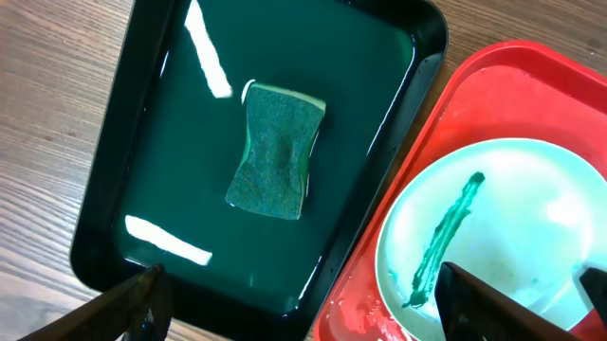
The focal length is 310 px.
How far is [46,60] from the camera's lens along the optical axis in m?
0.23

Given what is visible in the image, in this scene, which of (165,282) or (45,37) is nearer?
(165,282)

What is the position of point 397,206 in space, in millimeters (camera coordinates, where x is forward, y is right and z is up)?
(238, 73, -27)

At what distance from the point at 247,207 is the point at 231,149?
49 mm

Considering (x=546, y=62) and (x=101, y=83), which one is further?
(x=101, y=83)

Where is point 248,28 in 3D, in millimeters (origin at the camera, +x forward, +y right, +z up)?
(222, -40, 103)

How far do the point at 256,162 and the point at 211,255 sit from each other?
99 mm

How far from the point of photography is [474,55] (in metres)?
0.21

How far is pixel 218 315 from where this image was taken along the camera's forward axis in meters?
0.26

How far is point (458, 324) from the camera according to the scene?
8.2 cm

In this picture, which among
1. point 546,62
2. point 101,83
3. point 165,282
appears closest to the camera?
point 165,282

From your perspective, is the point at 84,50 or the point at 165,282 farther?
the point at 84,50

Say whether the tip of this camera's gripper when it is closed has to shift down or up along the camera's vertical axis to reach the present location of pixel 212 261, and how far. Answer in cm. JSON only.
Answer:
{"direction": "down", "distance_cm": 4.4}

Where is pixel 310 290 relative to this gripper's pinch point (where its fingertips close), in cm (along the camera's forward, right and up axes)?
(16.9, 0.7, -6.9)

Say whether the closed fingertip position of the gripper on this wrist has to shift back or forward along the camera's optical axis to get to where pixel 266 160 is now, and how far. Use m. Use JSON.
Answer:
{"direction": "forward", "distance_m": 0.123}

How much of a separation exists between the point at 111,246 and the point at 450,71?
0.31 m

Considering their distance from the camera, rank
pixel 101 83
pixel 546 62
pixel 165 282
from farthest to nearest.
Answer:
1. pixel 101 83
2. pixel 546 62
3. pixel 165 282

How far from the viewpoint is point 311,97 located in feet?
0.76

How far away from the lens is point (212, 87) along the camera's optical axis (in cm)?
23.2

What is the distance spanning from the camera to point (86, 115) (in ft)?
0.79

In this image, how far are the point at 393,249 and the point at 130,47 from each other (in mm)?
242

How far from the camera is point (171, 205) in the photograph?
0.25m

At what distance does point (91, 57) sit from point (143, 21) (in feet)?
0.22

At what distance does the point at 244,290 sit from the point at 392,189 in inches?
6.02

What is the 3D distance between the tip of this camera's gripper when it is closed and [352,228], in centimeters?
15.2

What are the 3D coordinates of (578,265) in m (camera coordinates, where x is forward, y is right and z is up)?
(0.249, 0.224, -0.077)

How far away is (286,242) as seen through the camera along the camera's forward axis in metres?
0.26
